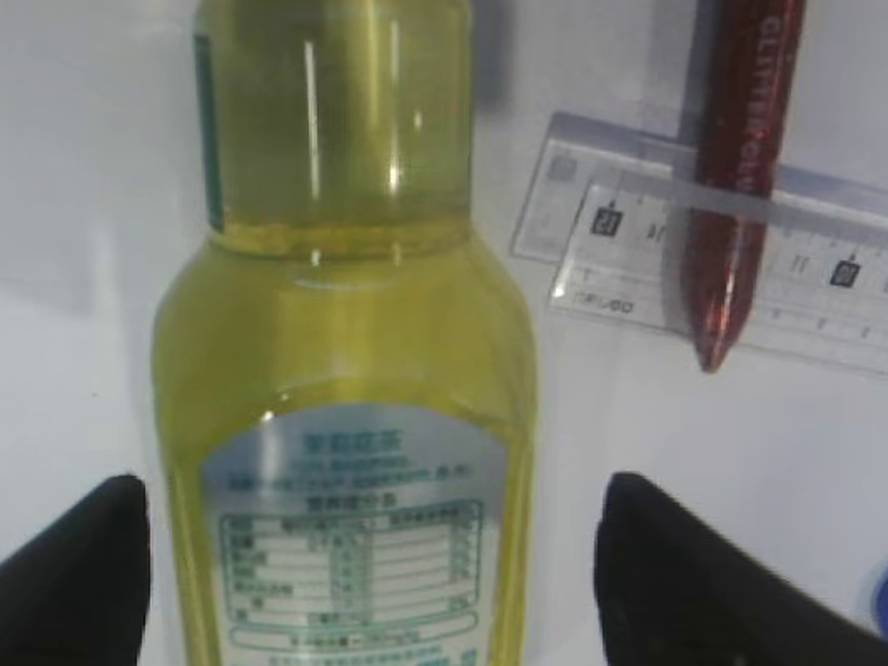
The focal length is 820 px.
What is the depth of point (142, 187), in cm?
15.8
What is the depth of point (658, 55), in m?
0.157
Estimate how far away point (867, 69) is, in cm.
16.2
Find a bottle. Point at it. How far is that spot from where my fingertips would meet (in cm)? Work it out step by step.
Where the fingertips would meet: pixel (375, 531), depth ≈ 12.0 cm
Bottle: pixel (343, 358), depth ≈ 11.0 cm
Ahead = object depth - fingertip depth = 11.0 - 12.0 = -1.0 cm
Right of the fingertips ≈ -0.5 cm
Down from the fingertips ≈ -2.6 cm
Distance = √(ahead² + right² + down²) = √((-1.0)² + (-0.5)² + (-2.6)²) = 2.8 cm
